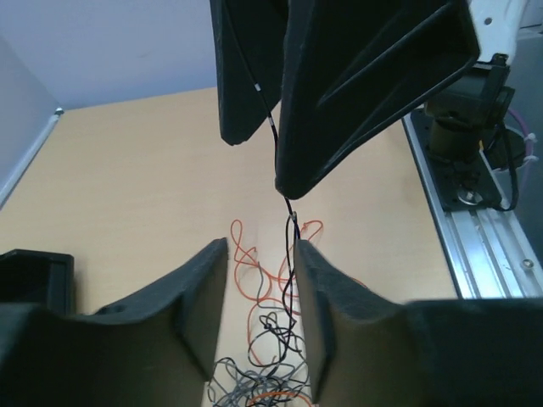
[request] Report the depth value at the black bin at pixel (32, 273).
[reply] 43.8 centimetres
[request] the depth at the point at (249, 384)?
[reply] 34.1 centimetres
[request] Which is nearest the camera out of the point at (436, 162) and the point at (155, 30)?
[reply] the point at (436, 162)
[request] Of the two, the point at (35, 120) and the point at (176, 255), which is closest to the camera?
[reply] the point at (176, 255)
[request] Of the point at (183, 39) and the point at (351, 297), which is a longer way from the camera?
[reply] the point at (183, 39)
